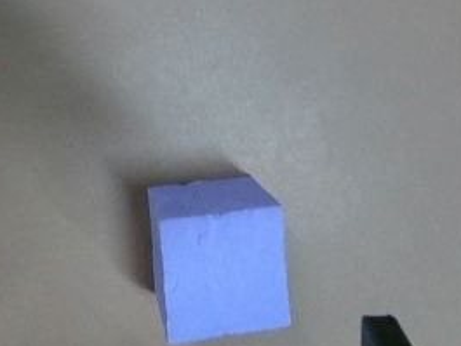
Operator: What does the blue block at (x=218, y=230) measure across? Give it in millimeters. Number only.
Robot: 60
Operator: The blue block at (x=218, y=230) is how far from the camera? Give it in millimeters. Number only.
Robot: 309
